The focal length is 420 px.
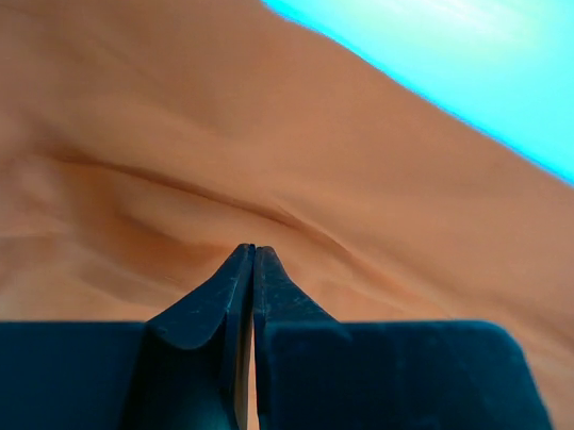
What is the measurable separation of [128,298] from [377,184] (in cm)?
15.0

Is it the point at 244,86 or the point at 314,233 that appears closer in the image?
the point at 244,86

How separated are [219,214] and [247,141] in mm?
41

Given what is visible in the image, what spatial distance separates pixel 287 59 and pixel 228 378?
152mm

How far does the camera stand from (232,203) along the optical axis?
21.0 centimetres

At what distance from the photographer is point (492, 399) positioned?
3.1cm

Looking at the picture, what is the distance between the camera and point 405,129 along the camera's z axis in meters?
0.201

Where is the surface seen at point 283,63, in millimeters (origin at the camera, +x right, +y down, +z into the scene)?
(-1, -67, 183)

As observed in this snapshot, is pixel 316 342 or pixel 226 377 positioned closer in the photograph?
pixel 316 342

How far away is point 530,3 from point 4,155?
24.9 cm

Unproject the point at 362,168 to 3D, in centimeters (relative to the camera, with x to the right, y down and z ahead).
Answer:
(3.7, -2.3, 20.8)

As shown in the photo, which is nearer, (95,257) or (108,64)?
(108,64)

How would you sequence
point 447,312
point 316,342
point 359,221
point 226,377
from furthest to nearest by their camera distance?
1. point 447,312
2. point 359,221
3. point 226,377
4. point 316,342

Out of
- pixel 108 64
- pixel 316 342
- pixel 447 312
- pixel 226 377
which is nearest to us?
pixel 316 342

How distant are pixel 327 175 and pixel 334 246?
40 mm

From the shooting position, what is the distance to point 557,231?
235 mm

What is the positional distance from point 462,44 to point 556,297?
0.167 meters

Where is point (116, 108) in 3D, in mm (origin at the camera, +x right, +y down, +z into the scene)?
(-77, -49, 185)

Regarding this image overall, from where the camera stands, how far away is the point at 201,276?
0.749 feet

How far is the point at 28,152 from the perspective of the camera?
0.627ft

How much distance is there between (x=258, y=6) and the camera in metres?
0.172

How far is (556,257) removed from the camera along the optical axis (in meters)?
0.243

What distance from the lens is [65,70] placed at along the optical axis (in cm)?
17.6
